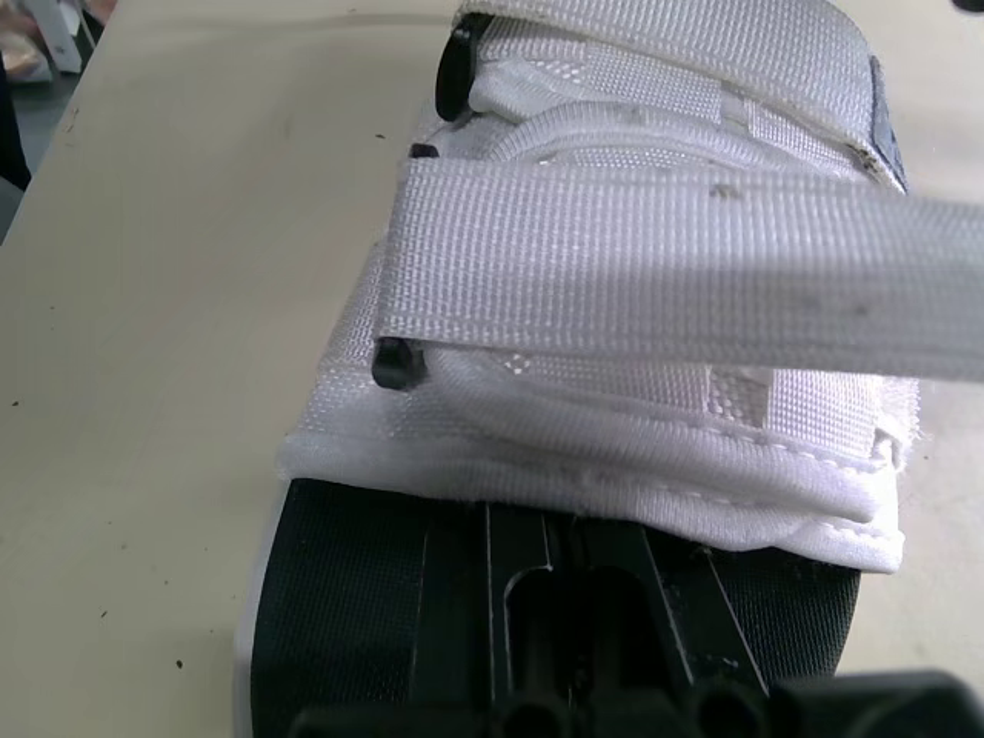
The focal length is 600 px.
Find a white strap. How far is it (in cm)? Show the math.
Location: (684, 265)
Endpoints: (679, 360), (691, 169)
Span in the image = sqrt((691 - 679)^2 + (360 - 169)^2) = 191 px
Real span: about 2.1 cm
Distance from the camera = focal length * real span / span in the image = 600 * 2.1 / 191 = 6.6 cm
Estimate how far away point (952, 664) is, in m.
0.122
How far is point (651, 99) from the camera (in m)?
0.089
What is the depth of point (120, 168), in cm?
18.5
